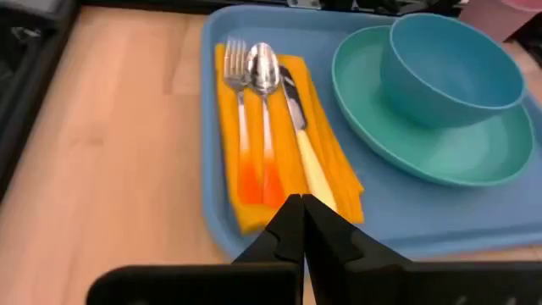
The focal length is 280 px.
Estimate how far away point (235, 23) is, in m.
0.373
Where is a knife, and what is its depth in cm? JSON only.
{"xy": [295, 119], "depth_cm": 30.3}
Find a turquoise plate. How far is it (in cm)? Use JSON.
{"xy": [440, 152], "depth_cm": 31.5}
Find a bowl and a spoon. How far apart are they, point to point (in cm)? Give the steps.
Bowl: pixel (448, 72), depth: about 33.8 cm
Spoon: pixel (263, 72), depth: about 32.6 cm
Offset across the image: about 22.9 cm
Depth offset = 33.8 - 32.6 = 1.2 cm
Straight-line distance = sqrt(offset across the image^2 + depth offset^2) = sqrt(22.9^2 + 1.2^2) = 22.9 cm
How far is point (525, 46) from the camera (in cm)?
49.6
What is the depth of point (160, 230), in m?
0.234
